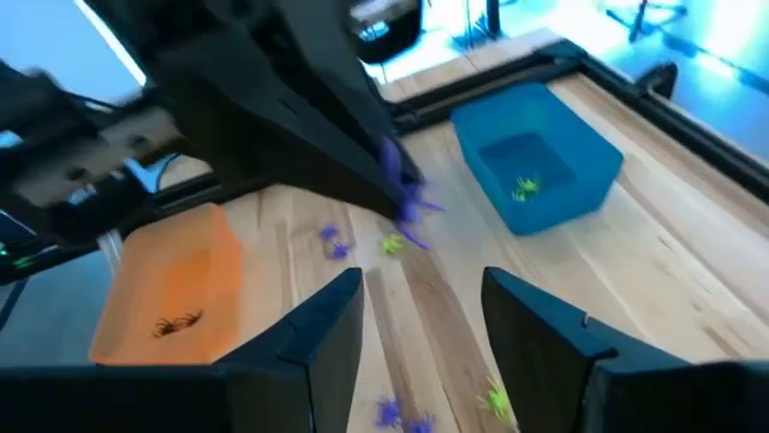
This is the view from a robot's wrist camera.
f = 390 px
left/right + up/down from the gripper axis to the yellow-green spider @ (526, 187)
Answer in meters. 0.153 meters right and 0.078 meters down
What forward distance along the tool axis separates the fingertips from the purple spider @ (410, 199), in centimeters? 1.7 centimeters
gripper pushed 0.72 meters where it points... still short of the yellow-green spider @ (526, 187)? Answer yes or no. no
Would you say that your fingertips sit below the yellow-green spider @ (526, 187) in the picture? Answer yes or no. yes
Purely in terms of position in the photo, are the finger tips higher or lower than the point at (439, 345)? higher
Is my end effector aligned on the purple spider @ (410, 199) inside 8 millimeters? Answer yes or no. no
